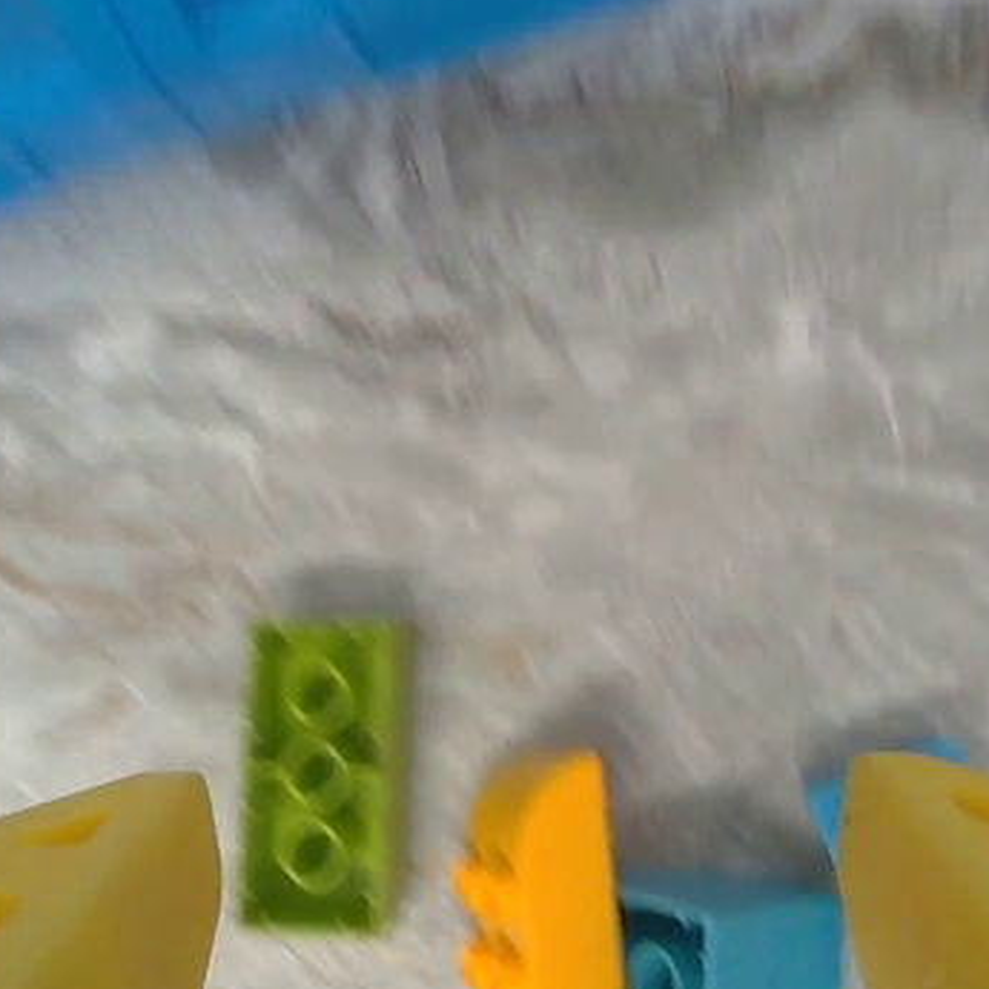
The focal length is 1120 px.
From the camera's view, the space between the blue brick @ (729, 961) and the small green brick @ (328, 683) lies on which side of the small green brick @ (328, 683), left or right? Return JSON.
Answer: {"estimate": "right"}
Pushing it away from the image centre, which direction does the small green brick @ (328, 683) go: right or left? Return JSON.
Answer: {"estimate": "left"}
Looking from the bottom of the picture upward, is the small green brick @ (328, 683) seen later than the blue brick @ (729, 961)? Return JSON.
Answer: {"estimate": "yes"}
